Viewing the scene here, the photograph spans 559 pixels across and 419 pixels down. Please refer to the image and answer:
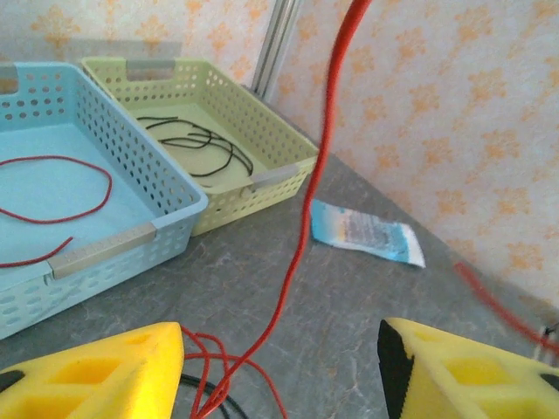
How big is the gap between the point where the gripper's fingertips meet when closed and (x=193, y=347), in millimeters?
245

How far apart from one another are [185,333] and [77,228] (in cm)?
16.0

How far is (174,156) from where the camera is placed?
1.620 ft

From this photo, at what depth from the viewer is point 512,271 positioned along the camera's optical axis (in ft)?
1.877

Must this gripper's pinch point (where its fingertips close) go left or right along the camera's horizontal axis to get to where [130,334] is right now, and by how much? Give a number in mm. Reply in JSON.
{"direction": "left", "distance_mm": 36}

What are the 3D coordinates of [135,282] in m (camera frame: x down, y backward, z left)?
(0.071, -0.337, 0.137)

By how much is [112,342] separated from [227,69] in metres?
0.726

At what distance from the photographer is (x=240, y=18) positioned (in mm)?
661

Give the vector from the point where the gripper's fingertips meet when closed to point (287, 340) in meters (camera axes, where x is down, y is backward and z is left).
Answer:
(0.096, -0.252, -0.011)

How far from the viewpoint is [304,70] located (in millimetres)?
732

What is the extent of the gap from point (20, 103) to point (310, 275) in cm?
41.0

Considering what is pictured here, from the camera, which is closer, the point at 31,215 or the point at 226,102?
the point at 31,215

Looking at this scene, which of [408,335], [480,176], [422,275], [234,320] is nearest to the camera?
[408,335]

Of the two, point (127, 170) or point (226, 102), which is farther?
point (226, 102)

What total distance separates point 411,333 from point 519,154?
0.568 m

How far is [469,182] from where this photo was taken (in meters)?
0.578

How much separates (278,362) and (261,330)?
0.035 meters

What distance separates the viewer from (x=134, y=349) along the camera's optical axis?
74 mm

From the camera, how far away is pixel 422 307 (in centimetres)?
44.3

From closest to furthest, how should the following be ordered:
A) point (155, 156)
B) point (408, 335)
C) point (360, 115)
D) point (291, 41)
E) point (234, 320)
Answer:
point (408, 335) → point (234, 320) → point (155, 156) → point (360, 115) → point (291, 41)

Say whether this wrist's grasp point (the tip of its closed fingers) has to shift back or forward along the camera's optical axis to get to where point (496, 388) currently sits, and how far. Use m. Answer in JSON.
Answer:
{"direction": "back", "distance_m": 0.036}

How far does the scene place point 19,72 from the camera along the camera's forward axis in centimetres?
39.5

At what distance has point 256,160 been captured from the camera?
0.555 metres

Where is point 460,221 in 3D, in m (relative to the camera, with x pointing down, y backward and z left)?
(0.019, -0.606, -0.329)

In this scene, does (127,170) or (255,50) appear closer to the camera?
(127,170)

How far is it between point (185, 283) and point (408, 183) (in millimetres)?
472

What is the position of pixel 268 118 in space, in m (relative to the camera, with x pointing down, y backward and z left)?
(-0.140, -0.523, 0.010)
